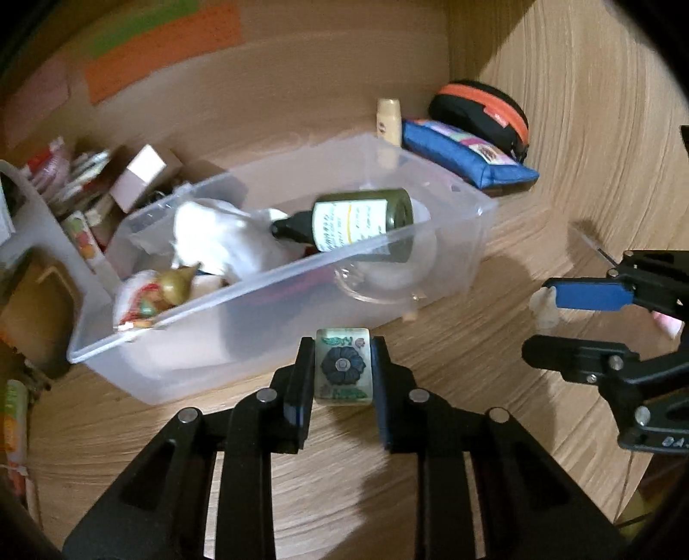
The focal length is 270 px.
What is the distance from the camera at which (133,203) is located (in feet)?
0.66

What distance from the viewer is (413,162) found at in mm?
176

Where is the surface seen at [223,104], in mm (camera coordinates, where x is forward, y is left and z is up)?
(244, 145, 209)

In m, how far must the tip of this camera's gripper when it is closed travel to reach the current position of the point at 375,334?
0.04

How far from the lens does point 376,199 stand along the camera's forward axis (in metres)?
0.13

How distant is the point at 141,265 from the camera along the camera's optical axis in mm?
199

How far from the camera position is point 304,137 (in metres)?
0.32

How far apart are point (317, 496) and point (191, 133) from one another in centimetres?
36.4

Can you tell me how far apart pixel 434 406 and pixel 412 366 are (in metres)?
0.08

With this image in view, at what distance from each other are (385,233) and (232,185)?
6.42 inches

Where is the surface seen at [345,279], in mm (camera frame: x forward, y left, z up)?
(121, 0, 0)

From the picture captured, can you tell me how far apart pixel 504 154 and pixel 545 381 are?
0.26m

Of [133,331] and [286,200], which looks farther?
[286,200]

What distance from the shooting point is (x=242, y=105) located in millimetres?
255

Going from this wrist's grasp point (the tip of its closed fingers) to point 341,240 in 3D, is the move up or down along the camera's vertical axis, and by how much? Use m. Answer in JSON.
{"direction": "up", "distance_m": 0.055}

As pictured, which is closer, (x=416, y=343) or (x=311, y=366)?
(x=311, y=366)

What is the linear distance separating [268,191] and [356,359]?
184 mm

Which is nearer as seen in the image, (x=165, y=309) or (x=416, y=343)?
(x=165, y=309)

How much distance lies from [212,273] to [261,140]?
0.776ft

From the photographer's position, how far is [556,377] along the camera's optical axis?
4.81 inches

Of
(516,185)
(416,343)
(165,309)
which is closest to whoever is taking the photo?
(165,309)

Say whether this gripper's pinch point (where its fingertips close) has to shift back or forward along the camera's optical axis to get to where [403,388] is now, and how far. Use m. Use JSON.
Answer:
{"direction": "back", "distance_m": 0.048}

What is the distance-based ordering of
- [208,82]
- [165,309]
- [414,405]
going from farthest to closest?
[208,82] > [165,309] > [414,405]

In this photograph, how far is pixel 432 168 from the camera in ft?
0.53

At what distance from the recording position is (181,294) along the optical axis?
103 mm

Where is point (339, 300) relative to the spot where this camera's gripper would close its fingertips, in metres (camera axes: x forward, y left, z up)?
(-0.001, 0.002, 0.024)

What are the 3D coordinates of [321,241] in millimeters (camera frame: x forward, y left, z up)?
(143, 13, 20)
